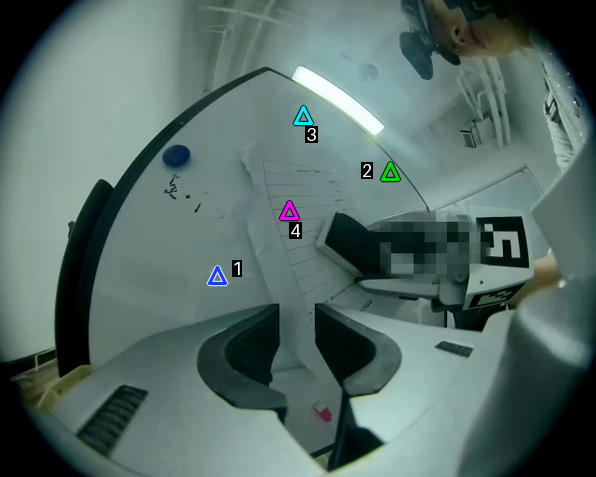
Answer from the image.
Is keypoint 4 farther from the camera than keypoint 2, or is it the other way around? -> Probably keypoint 2.
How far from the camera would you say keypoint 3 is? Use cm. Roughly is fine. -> Looks like 26 cm.
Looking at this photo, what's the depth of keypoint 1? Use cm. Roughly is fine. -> Around 11 cm.
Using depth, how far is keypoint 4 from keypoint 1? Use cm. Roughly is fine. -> I get 10 cm.
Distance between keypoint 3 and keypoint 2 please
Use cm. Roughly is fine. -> It comes to 40 cm.
